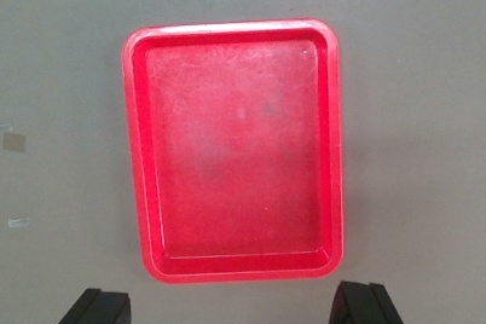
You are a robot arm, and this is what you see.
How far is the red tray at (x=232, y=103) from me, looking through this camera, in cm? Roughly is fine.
Roughly 60 centimeters.
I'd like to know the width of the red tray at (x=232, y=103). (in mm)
roughly 263 millimeters
